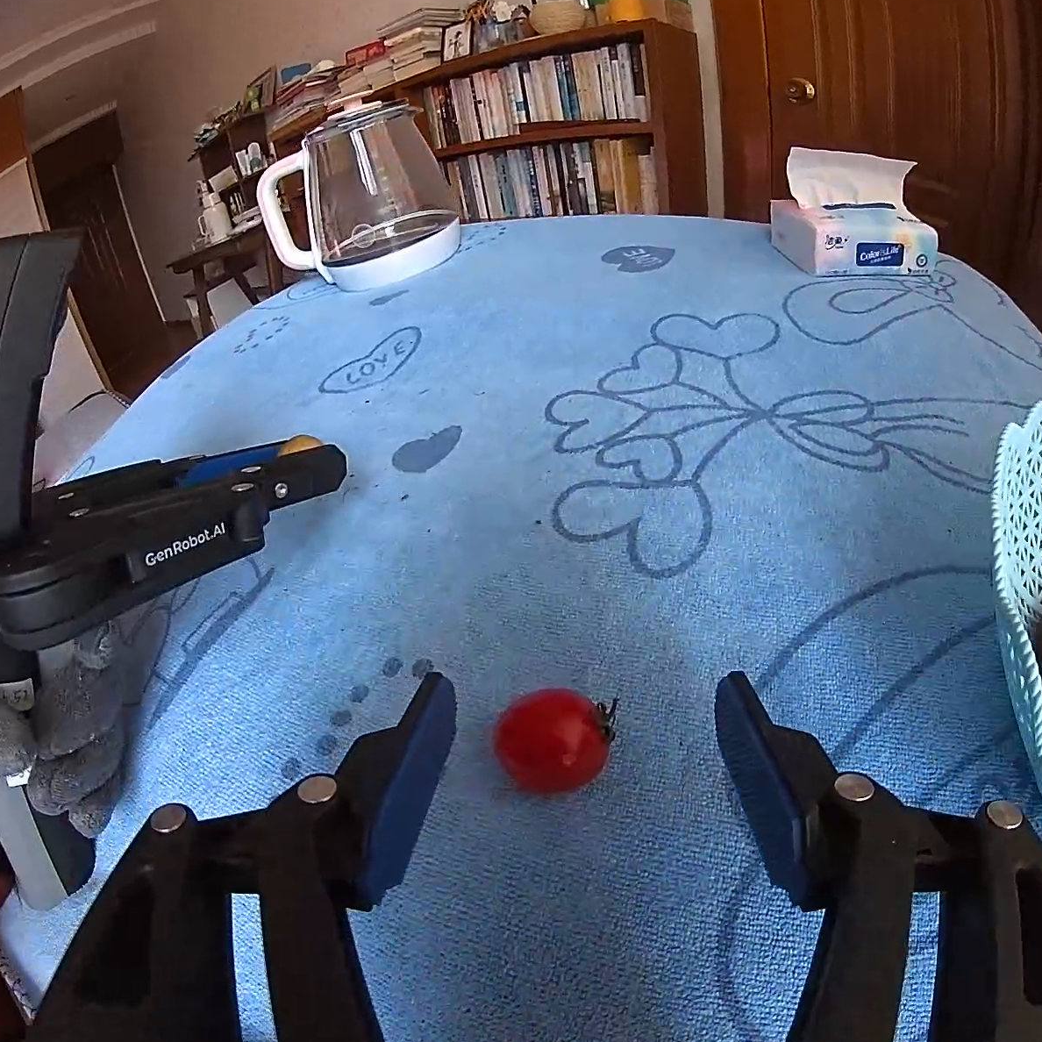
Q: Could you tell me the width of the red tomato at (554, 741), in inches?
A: 1.2
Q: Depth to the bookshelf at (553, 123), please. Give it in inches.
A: 41.3
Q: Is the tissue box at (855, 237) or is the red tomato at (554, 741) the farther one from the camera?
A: tissue box
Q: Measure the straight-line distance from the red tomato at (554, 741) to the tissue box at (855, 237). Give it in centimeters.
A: 41.5
